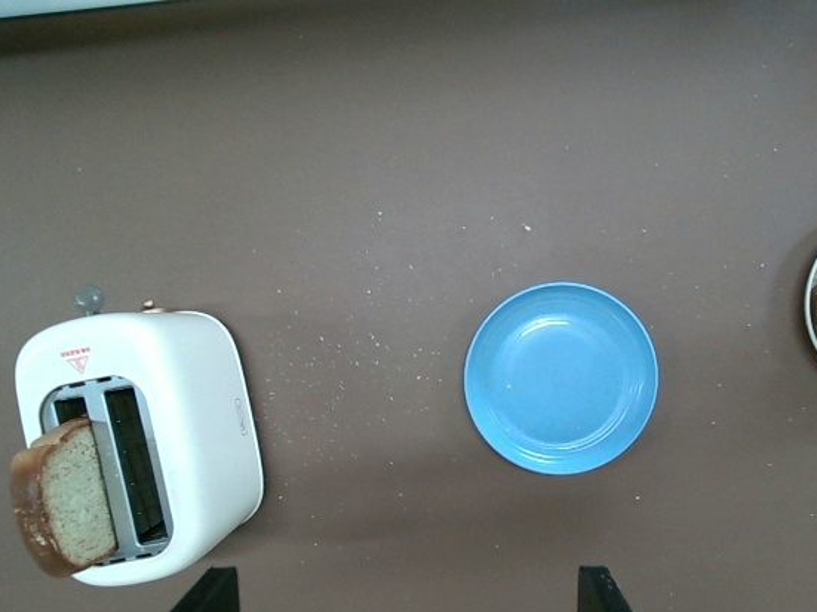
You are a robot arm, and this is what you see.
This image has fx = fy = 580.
Q: My fingers vs the toaster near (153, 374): how far apart, left to right?
a: 22.2 centimetres left
b: 22.2 centimetres right
A: a
Q: distance camera the toaster
a: 15.0 centimetres
b: 45.2 centimetres
c: 26.1 centimetres
d: 78.5 centimetres
A: b
Q: Which way, up or down in the wrist camera picture, should the jaws move so they point straight at the toaster?
a: down
b: up
A: b
